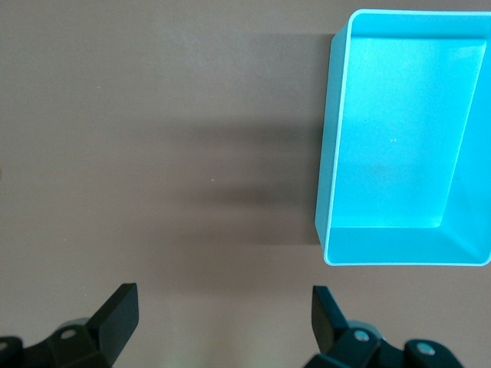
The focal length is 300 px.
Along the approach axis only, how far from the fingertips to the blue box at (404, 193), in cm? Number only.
33.2
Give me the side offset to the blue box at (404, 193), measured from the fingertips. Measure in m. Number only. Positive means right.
+0.278
